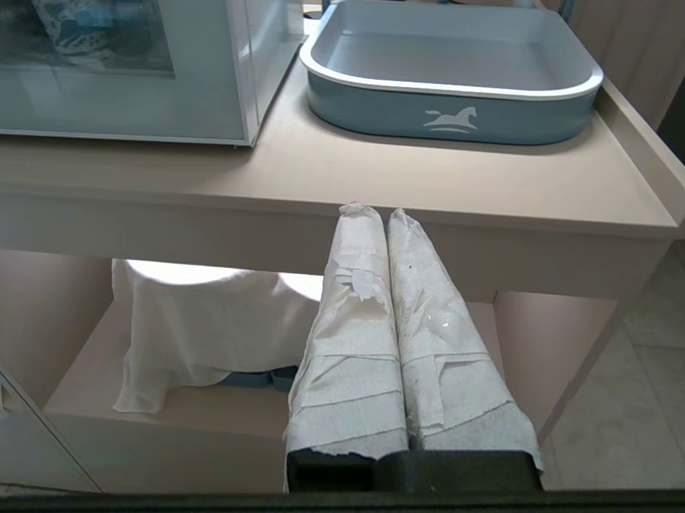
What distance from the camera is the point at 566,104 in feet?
1.59

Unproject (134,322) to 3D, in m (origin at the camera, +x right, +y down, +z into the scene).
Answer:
(-0.337, 0.107, 0.747)

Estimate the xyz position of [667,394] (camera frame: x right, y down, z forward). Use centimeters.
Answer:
(92.3, 39.2, 129.6)

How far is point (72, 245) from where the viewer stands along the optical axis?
506 millimetres

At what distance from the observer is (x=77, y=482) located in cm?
101.7

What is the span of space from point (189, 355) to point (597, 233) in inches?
24.98

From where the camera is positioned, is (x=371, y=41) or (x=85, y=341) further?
(x=85, y=341)

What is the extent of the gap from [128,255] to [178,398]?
41.0 centimetres

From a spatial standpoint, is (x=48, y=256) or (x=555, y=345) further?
(x=48, y=256)

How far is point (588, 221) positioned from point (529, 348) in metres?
0.39

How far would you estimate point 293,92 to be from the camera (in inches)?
23.70

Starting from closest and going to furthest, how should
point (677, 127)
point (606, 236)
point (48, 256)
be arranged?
1. point (606, 236)
2. point (48, 256)
3. point (677, 127)

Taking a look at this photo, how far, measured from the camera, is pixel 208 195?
433 mm

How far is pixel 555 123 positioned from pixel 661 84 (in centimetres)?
71.2

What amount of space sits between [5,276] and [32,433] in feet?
1.17

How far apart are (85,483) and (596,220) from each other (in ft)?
3.71

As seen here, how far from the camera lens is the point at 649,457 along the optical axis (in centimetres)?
117.7

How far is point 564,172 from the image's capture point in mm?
470

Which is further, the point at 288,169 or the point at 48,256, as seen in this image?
the point at 48,256

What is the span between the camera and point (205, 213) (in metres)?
0.45

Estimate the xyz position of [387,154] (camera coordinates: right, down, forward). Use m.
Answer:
(0.047, -0.108, 0.489)

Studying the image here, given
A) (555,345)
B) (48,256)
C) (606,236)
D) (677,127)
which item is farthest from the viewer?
(677,127)

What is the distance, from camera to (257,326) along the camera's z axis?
2.401ft
